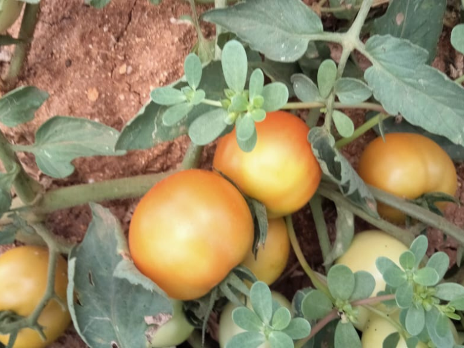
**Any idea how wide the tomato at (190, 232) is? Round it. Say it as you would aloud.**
six centimetres

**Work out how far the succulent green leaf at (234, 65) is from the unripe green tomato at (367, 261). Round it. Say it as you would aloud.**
fourteen centimetres

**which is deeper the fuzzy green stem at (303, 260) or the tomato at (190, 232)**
the fuzzy green stem

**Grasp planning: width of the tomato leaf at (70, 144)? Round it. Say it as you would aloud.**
three centimetres

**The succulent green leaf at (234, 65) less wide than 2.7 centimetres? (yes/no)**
yes

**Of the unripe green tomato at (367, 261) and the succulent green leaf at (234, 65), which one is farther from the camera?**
the unripe green tomato

